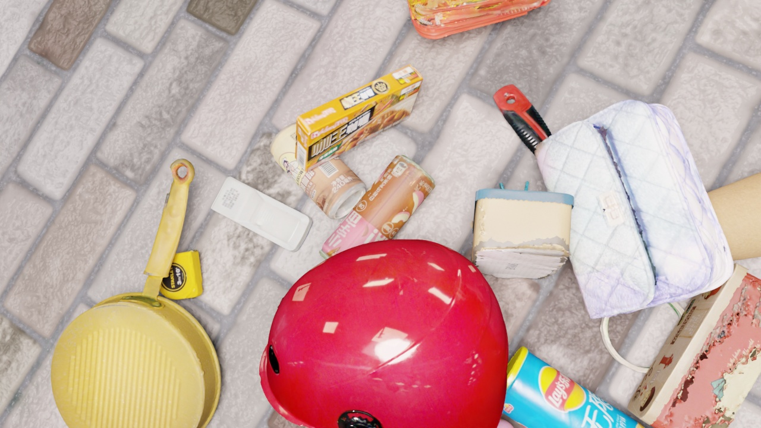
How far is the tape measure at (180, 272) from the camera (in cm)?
67.4
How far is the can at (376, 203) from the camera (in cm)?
62.4
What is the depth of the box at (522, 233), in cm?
53.0
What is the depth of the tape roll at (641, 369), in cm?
57.1
